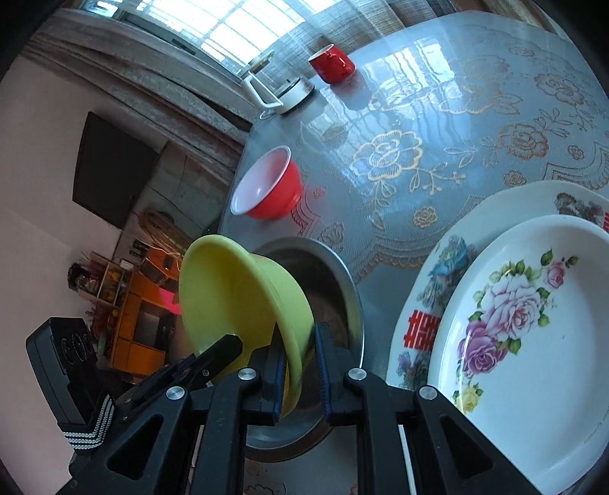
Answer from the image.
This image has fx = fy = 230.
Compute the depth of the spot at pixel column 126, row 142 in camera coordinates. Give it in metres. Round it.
Looking through the camera, the spot at pixel column 126, row 142 is about 0.98 metres away.
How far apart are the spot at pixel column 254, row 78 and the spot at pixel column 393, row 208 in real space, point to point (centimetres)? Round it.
A straight line from the spot at pixel column 254, row 78 to the spot at pixel column 393, row 208 would be 49 centimetres long.
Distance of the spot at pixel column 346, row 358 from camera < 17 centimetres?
yes
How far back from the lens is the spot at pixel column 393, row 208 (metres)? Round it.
The distance from the camera to the spot at pixel column 393, row 208 is 0.19 metres.
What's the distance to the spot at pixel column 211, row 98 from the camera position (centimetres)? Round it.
From the lens, the spot at pixel column 211, row 98 is about 74 centimetres away.
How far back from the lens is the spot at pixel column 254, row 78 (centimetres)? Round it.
The estimated depth of the spot at pixel column 254, row 78 from the camera is 41 centimetres.
